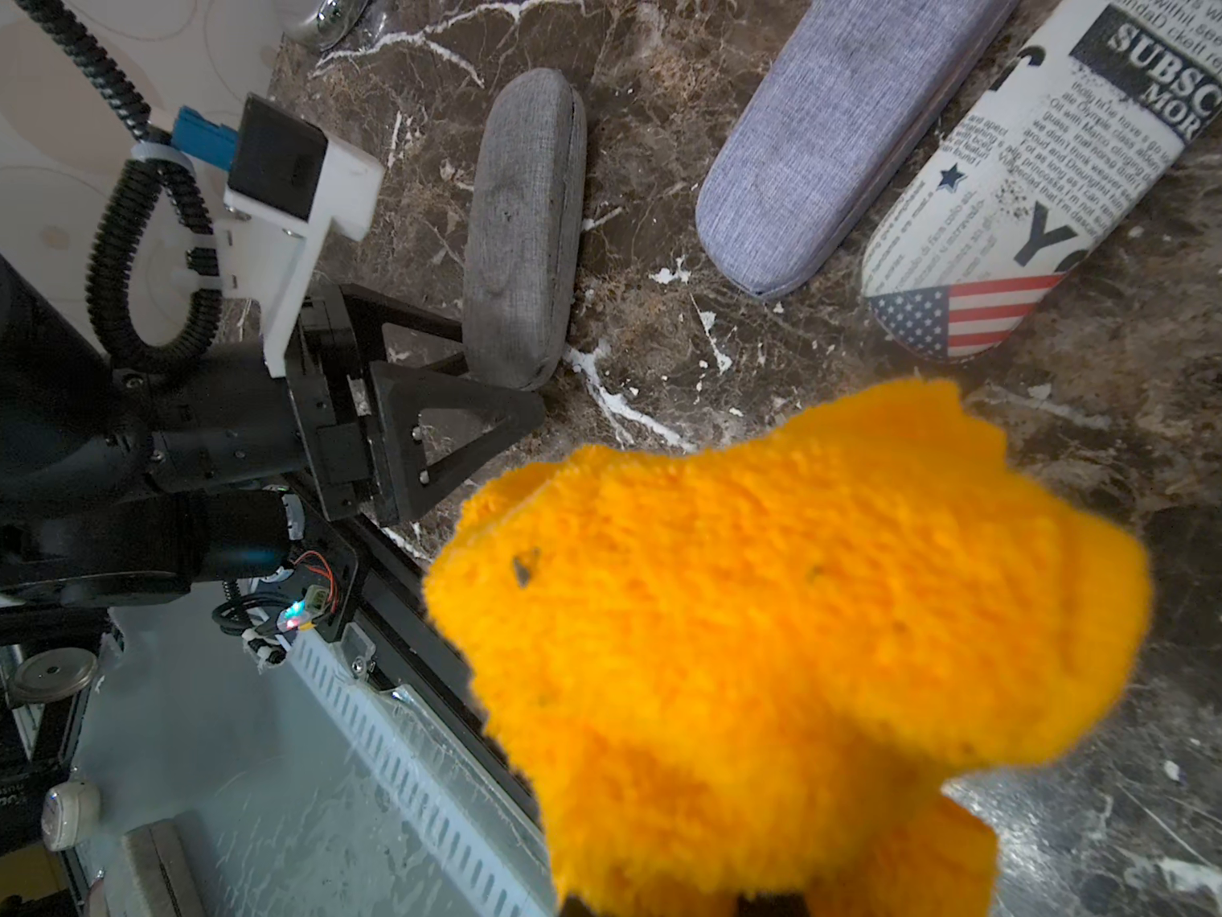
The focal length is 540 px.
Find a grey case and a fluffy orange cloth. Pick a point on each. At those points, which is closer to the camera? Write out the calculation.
Grey case: pixel (875, 60), depth ≈ 20.2 cm
Fluffy orange cloth: pixel (763, 633), depth ≈ 6.3 cm
Comparison: 6.3 < 20.2
Answer: fluffy orange cloth
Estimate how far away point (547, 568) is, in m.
0.070
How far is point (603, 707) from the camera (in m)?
0.066
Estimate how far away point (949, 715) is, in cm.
6.2
